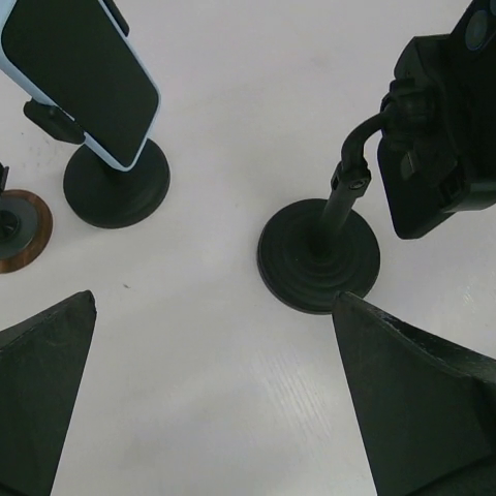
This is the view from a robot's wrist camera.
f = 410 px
Bucketing x into two bins where bin 0 is the left half, which does the blue-cased phone at pixel (81, 78) fall in, column 1 or column 0?
column 0

Which way could the black phone at pixel (447, 155) slide in the image and risk hitting the blue-cased phone at pixel (81, 78), left or right?
left

If the image is read out row by row starting from the top, is the black phone at pixel (447, 155) reached before the blue-cased phone at pixel (81, 78)?
no

If only the left half of the picture were blacked out, would the black phone at pixel (447, 155) be mostly blacked out too?
no

In a selfie-style mirrored version of this photo, is the brown-based stand at pixel (8, 233) on the left side?
no

